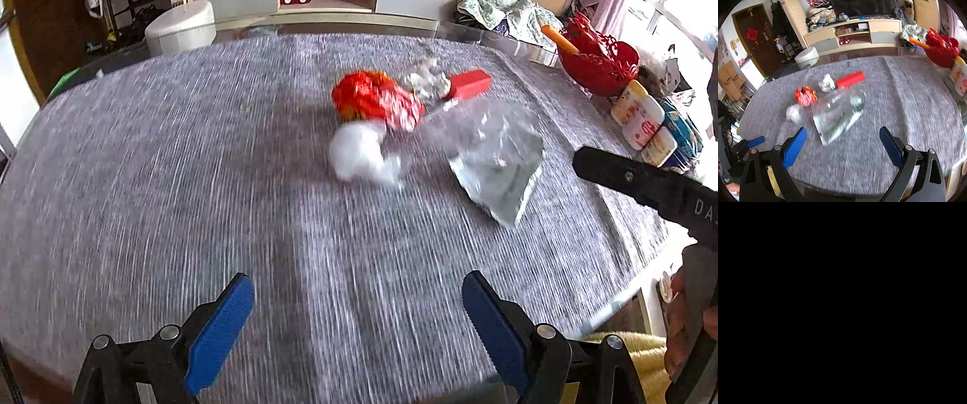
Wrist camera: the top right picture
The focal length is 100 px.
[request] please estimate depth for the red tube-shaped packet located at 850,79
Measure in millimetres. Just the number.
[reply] 248
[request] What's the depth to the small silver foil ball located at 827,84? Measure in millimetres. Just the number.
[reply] 249
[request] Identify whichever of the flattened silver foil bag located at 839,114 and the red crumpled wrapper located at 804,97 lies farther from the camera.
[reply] red crumpled wrapper
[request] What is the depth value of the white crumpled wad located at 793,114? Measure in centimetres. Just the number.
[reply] 21.3
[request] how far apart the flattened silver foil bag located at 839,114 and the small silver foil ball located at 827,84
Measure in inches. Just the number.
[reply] 3.9
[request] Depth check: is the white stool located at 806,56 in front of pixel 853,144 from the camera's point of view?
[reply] No
